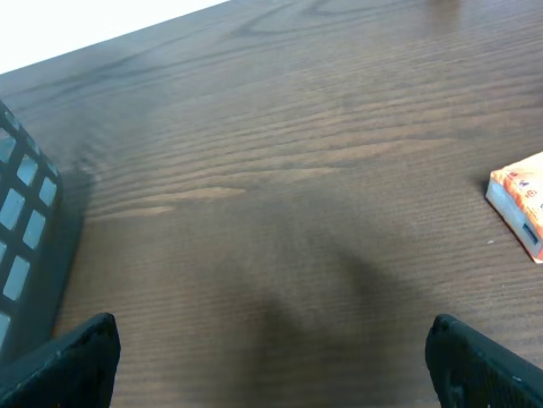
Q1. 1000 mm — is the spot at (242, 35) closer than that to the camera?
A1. yes

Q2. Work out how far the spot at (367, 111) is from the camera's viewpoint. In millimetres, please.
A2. 308 mm

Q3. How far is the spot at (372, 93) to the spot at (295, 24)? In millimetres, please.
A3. 160 mm

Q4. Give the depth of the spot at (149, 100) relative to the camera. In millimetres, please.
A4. 402 mm

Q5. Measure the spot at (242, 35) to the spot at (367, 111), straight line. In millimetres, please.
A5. 210 mm

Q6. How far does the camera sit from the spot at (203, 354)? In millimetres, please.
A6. 222 mm

